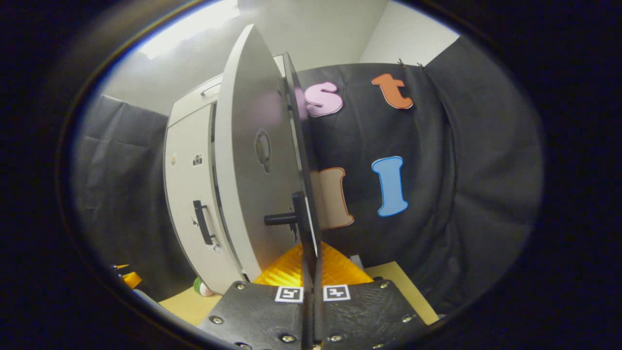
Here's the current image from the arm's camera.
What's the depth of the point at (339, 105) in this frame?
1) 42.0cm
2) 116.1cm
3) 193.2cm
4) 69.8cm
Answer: 4) 69.8cm
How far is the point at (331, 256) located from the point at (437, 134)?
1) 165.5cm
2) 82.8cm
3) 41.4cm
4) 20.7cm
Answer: 2) 82.8cm
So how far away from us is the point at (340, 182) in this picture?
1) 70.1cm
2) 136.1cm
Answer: 1) 70.1cm
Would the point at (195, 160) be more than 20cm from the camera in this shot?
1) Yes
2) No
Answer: 1) Yes
